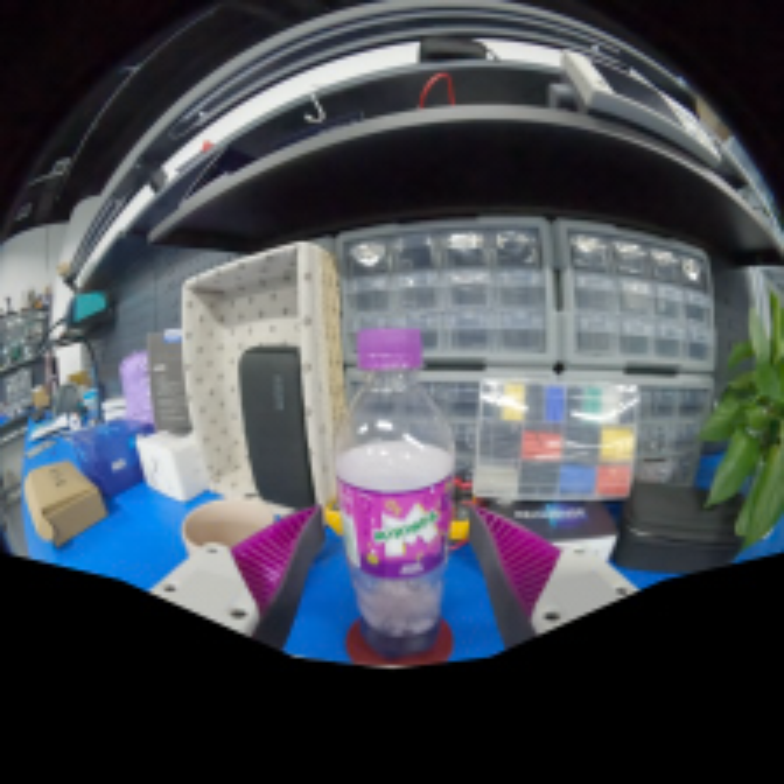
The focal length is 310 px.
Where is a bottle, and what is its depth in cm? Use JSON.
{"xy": [397, 446], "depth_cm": 12.2}
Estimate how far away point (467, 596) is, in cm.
23.5
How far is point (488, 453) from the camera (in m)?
0.314
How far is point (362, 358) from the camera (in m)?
0.133
